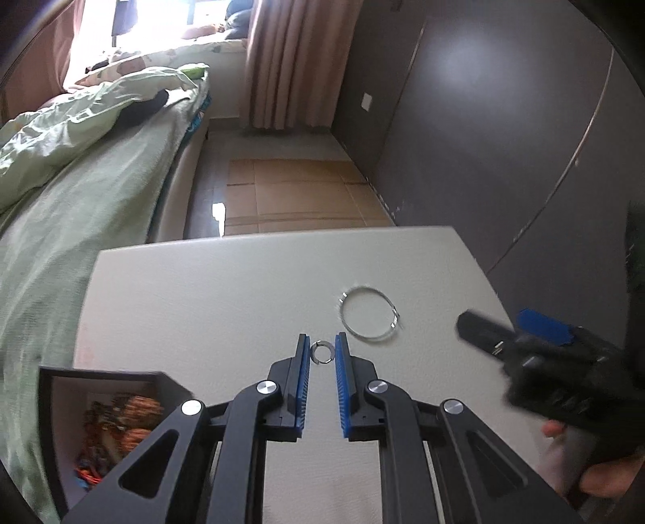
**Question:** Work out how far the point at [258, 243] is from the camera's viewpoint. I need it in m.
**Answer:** About 0.233 m.

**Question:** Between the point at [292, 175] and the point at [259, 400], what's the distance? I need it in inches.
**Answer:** The distance is about 46.5 in.

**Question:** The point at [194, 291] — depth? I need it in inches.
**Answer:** 7.5 in or so.

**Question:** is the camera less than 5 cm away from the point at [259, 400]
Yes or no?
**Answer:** No

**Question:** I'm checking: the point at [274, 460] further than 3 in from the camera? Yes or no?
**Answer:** Yes

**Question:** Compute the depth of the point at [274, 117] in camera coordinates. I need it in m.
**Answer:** The depth is 1.268 m.

